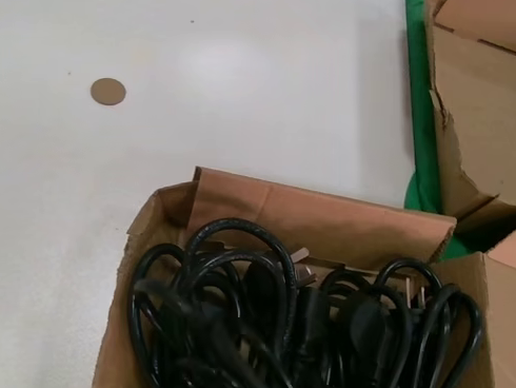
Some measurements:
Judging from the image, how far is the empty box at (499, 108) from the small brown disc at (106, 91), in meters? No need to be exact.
It's about 0.37 m.

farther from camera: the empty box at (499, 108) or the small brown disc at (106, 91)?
The empty box is farther.

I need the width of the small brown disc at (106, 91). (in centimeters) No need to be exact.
I'd say 3 cm.

